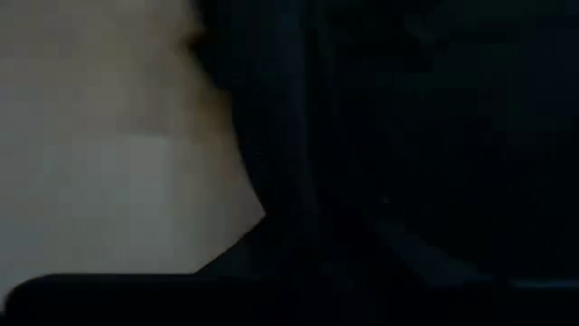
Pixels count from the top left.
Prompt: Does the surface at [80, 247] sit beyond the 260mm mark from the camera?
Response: No.

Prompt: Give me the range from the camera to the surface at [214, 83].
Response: Approx. 166mm.

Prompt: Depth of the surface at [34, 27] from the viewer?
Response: Approx. 154mm.

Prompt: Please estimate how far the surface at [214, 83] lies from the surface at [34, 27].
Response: Approx. 97mm.

